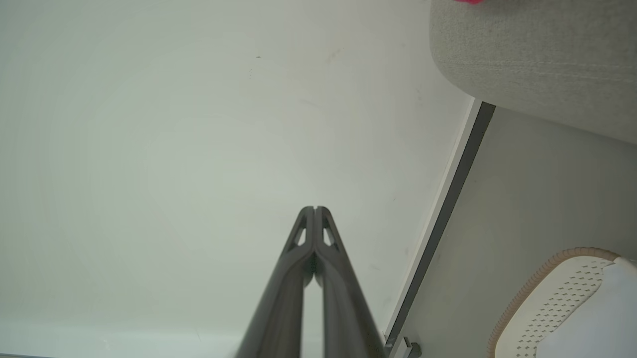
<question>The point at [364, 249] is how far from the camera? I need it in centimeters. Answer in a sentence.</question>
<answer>The camera sees the point at [364, 249] at a depth of 81.7cm.</answer>
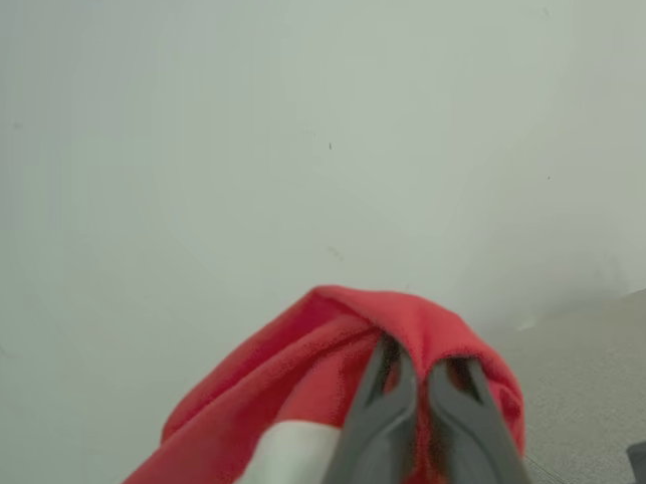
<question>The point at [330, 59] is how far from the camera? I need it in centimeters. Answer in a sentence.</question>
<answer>The camera sees the point at [330, 59] at a depth of 70.5cm.</answer>
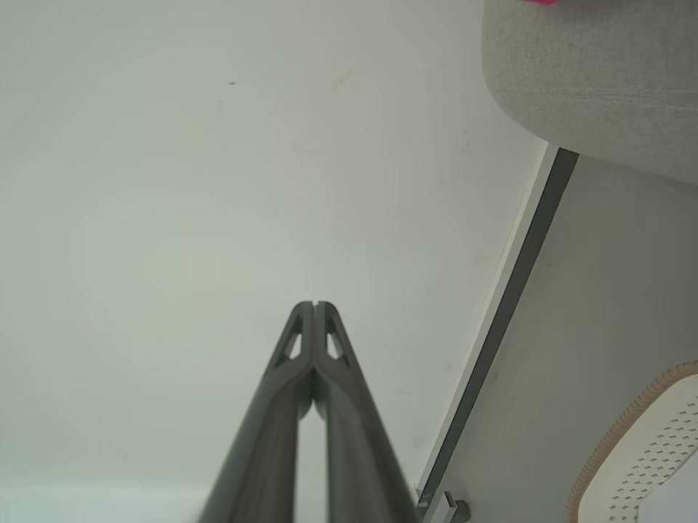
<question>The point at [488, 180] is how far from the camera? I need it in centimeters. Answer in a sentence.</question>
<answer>The camera sees the point at [488, 180] at a depth of 65.8cm.</answer>
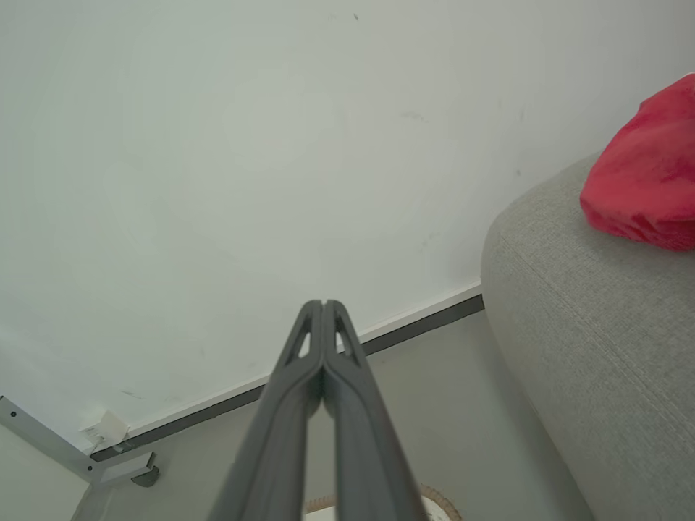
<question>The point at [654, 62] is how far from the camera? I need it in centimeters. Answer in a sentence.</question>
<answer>The camera sees the point at [654, 62] at a depth of 57.2cm.</answer>
